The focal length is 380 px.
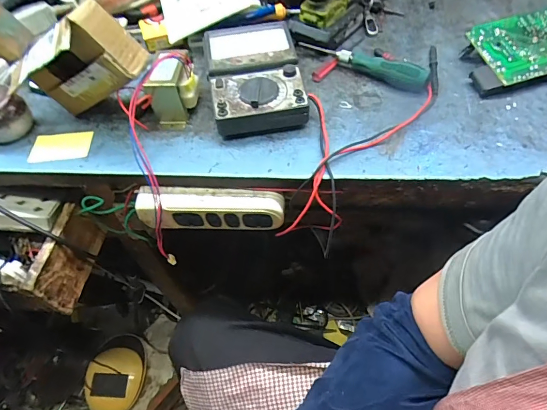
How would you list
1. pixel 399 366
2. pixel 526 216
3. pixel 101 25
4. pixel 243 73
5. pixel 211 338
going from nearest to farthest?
pixel 526 216 < pixel 399 366 < pixel 101 25 < pixel 243 73 < pixel 211 338

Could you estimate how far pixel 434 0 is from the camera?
2.020 ft

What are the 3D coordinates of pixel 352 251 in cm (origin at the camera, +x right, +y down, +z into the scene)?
(23.2, 13.7, 110.0)

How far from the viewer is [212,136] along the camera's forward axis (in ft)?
1.48

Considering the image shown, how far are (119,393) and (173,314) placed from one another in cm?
21.4

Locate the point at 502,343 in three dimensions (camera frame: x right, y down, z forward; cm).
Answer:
(13.6, 8.2, 22.4)

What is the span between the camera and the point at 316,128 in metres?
0.45

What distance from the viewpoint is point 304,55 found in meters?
0.54

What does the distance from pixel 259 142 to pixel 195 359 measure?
0.32m

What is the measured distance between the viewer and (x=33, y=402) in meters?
0.96

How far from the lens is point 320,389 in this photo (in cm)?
34.1

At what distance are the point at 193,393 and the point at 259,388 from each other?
0.10 meters

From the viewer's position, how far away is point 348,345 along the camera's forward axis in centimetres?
35.6

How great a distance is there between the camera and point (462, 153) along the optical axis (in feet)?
1.35

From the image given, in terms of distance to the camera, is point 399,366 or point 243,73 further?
point 243,73

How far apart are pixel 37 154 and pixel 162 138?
0.15 m

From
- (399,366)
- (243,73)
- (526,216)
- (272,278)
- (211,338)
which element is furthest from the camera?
(272,278)

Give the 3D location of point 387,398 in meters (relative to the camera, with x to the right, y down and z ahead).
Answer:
(0.096, 0.162, 0.314)

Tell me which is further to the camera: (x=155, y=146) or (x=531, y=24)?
(x=531, y=24)

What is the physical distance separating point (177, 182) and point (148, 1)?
0.35 metres

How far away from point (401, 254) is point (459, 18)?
58.7 cm

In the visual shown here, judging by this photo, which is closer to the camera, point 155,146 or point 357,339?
point 357,339

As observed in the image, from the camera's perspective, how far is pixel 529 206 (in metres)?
0.25
